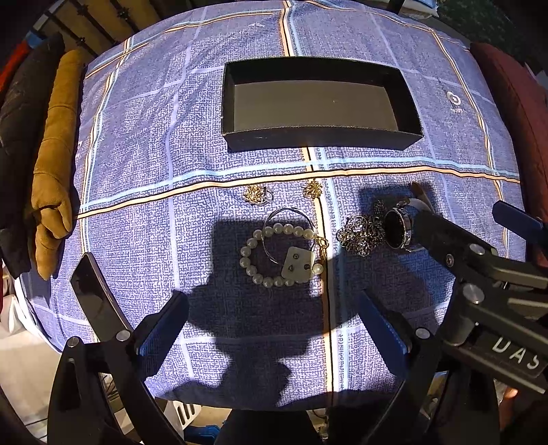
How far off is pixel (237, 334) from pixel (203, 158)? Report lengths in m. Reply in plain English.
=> The distance separating pixel (203, 158) and pixel (237, 334) is roughly 0.18 m.
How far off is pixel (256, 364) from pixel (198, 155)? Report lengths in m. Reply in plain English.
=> The distance separating pixel (198, 155) and pixel (256, 364) is roughly 0.23 m.
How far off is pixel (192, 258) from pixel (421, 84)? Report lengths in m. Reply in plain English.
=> The distance separating pixel (421, 84) and pixel (192, 258) is roughly 0.39 m.
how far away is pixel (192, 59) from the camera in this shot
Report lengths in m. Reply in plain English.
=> Pixel (192, 59) sits 0.21 m from the camera.
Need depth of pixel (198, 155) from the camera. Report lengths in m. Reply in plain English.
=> Looking through the camera, pixel (198, 155) is about 0.20 m away.
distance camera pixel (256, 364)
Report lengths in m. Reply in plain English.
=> Looking through the camera, pixel (256, 364) is about 0.18 m away.
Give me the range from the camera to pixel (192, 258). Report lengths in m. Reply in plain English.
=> The distance from the camera to pixel (192, 258) is 0.20 m.
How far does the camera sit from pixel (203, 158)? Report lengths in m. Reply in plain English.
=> Relative to the camera, pixel (203, 158) sits at a depth of 0.20 m.
